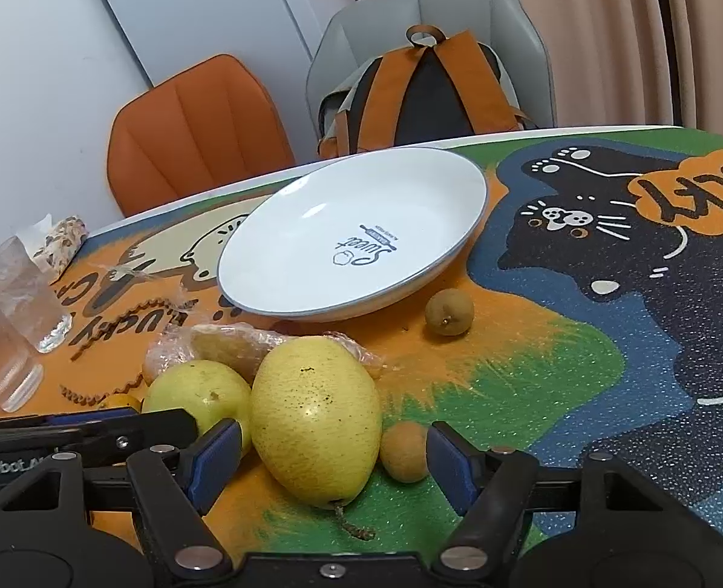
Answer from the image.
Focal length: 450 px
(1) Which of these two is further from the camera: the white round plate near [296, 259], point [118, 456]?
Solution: The white round plate near [296, 259].
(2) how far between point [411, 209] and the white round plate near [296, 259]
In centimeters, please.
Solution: 10cm.
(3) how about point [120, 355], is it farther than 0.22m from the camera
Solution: Yes.
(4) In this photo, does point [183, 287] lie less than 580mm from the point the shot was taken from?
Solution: Yes.
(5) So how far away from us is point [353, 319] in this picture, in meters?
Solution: 0.29m.
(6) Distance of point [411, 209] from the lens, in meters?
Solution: 0.36m.
